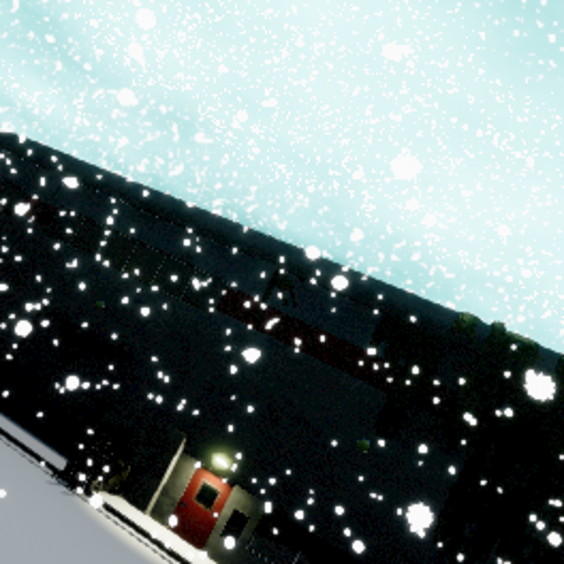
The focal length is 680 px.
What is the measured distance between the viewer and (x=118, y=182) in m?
28.7

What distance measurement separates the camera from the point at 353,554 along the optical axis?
2249 cm

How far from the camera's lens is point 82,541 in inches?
683

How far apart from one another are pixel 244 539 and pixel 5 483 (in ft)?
27.8

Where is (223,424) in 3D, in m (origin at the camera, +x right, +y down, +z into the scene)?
(-2.26, 4.94, 24.59)

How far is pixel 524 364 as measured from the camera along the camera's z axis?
23.1 metres

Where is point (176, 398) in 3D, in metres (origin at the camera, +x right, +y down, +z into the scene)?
(-4.05, 4.22, 25.23)

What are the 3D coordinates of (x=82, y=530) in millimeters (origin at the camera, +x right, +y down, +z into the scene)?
(-5442, 6594, 18278)

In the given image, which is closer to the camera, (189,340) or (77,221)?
(189,340)

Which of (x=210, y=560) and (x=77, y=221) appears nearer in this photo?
(x=210, y=560)

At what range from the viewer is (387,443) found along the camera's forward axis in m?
23.2

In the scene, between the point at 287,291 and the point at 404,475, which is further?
the point at 287,291

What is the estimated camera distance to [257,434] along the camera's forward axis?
24239 mm

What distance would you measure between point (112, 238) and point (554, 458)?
1770cm

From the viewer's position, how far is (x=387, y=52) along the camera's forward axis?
2.62 metres

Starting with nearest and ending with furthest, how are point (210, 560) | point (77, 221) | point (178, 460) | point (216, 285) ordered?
point (210, 560) → point (178, 460) → point (216, 285) → point (77, 221)

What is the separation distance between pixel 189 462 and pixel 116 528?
4.12 metres

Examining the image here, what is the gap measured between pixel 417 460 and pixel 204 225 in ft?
37.7

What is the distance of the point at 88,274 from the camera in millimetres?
27723

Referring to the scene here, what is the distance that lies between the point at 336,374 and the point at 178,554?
777 centimetres

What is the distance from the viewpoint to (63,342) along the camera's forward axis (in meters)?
27.3

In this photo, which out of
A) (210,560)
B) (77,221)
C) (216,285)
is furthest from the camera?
(77,221)

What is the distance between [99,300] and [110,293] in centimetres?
52
